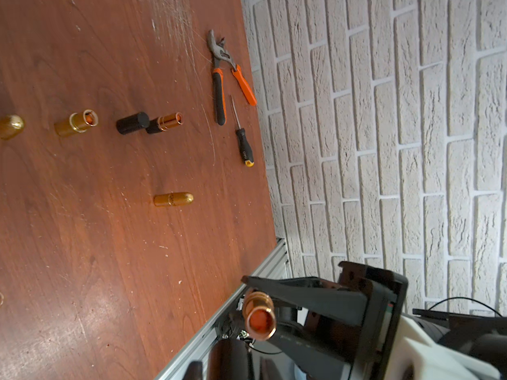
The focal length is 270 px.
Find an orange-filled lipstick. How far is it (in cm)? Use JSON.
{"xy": [259, 319], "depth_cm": 15.0}
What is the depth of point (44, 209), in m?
0.304
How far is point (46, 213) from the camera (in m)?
0.306
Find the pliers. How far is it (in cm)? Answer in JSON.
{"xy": [217, 87], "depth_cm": 57.8}
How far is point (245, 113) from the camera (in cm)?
68.8
